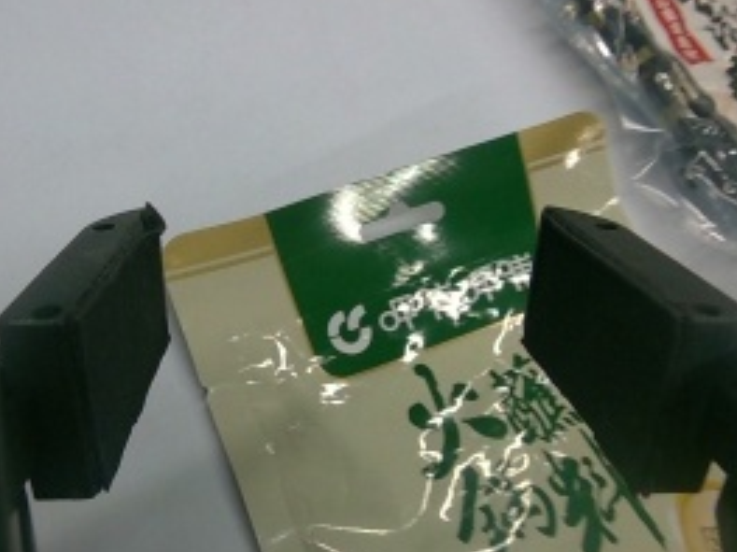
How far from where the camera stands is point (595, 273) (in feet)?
0.31

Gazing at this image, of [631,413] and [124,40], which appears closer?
[631,413]

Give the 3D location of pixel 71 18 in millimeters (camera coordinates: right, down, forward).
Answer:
(-92, -80, 180)

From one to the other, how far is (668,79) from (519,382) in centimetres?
12.8

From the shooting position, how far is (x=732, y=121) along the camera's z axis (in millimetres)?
218

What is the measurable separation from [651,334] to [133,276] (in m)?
0.07

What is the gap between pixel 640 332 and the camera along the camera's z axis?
0.09 m

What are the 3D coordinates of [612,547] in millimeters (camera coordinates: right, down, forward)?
(54, 61, 141)

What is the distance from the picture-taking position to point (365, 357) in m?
0.15

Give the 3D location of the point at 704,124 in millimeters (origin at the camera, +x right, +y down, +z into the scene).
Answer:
(111, -50, 212)

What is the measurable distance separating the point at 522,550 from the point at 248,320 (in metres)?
0.08

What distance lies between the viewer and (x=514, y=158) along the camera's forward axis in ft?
0.56

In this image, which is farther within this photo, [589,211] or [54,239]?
[589,211]

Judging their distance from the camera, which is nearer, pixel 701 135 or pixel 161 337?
pixel 161 337

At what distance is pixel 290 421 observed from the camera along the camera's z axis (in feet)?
0.47

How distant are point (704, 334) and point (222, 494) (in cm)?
9.9

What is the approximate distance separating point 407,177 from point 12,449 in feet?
0.40

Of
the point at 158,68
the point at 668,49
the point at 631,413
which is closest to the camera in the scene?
the point at 631,413

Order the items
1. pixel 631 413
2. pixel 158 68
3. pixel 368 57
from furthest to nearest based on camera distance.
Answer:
1. pixel 368 57
2. pixel 158 68
3. pixel 631 413

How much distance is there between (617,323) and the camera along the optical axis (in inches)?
3.56

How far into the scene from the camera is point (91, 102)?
16.8 centimetres

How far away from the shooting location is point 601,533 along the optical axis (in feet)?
0.47

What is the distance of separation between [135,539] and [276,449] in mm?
35
